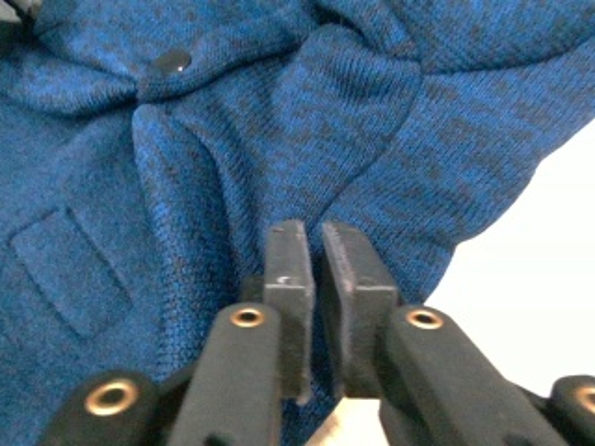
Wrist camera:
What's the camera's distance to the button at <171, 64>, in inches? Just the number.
4.2
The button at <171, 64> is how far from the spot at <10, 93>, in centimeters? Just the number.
7.6
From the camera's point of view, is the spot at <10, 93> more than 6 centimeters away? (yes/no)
yes
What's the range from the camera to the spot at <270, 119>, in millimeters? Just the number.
112
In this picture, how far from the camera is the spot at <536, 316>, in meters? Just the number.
0.114
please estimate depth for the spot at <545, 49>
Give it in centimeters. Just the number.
11.6
